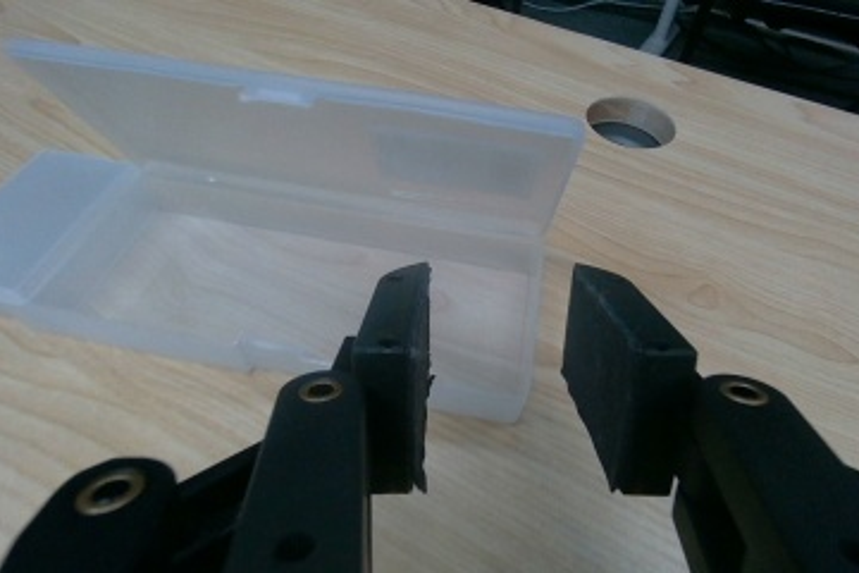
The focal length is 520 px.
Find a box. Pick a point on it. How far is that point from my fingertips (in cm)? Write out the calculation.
Where the fingertips would meet: pixel (488, 316), depth ≈ 11.2 cm
Box: pixel (204, 251), depth ≈ 21.5 cm
Forward = object depth - fingertip depth = 21.5 - 11.2 = 10.3 cm
Right of the fingertips ≈ -11.0 cm
Down from the fingertips ≈ -2.1 cm
Total distance = √(forward² + right² + down²) = √(10.3² + (-11.0)² + (-2.1)²) = 15.2 cm
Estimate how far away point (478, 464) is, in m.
0.165
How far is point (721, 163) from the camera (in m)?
0.271
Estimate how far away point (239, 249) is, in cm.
21.7
